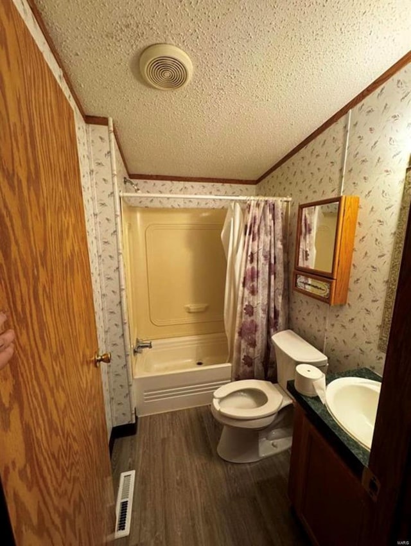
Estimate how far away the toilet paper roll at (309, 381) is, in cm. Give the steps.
Edge pixels: (310, 364), (310, 397)
Actual span ≈ 16.0 cm
Span in pixels = 397 − 364 = 33 px
Focal length ≈ 210 px
Distance = focal length × actual span / span in pixels = 210 × 16.0 / 33 = 101.8 cm
